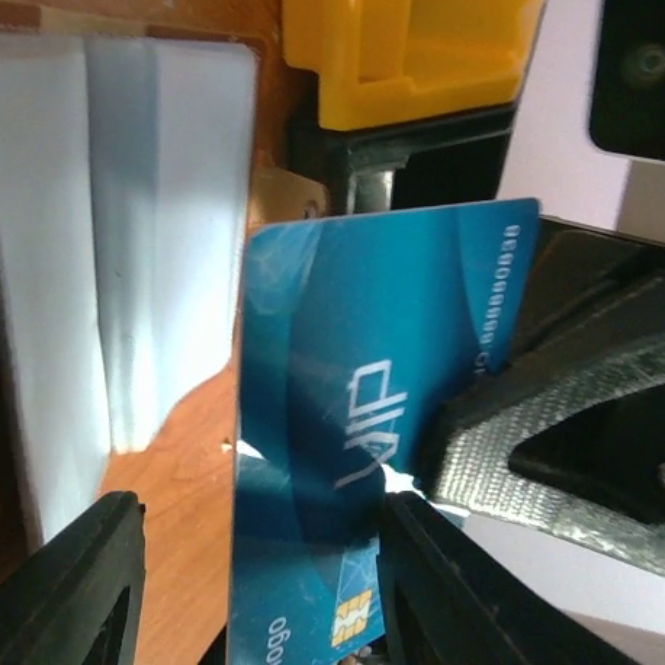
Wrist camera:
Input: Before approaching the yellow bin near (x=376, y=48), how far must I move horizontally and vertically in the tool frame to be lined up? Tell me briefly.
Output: You'd move 3.5 centimeters to the right and 7.4 centimeters up.
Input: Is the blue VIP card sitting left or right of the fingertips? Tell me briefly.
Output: For the blue VIP card, it's right.
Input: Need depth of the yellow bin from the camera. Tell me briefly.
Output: That's 16.9 centimeters.
